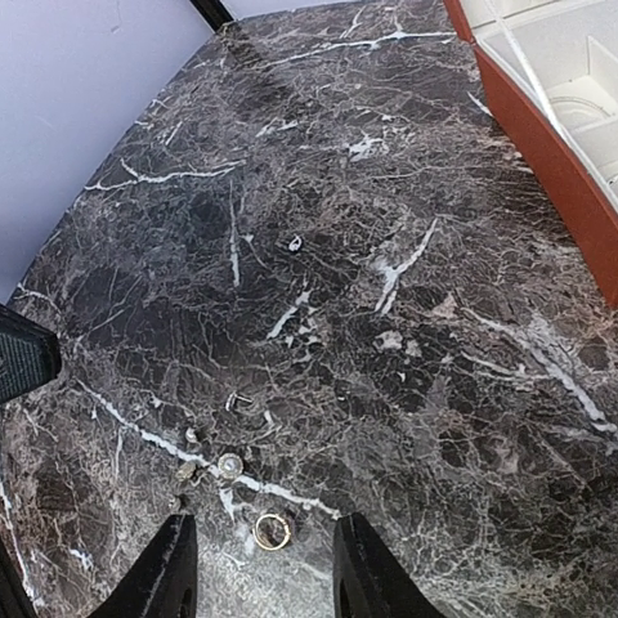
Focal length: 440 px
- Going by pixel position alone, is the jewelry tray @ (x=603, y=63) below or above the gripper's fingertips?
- Above
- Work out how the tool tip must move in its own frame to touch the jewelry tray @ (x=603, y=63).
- Right by 22.5 centimetres, up by 14.9 centimetres, forward by 19.1 centimetres
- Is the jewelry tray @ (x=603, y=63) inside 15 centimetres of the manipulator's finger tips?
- No
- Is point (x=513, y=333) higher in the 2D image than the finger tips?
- Yes
